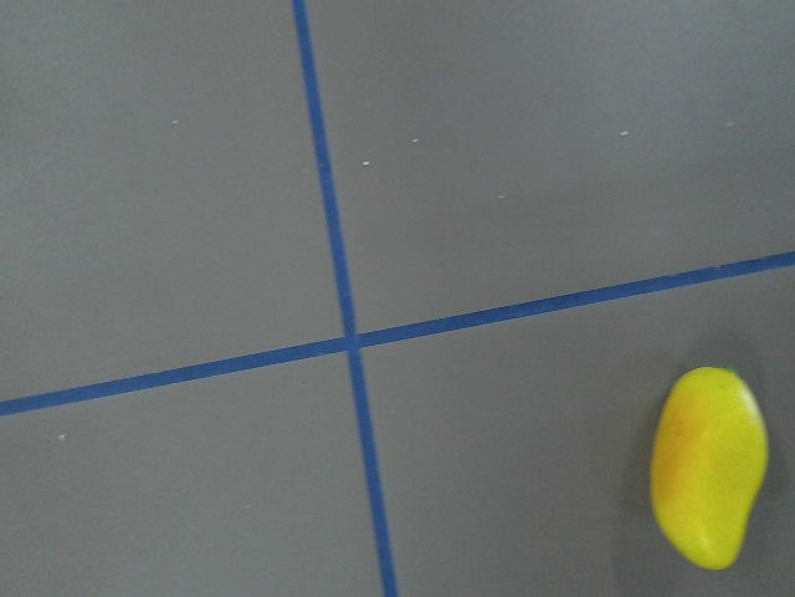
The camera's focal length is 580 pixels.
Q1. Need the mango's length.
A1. 4.9 inches.

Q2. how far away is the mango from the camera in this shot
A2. 14.0 inches.

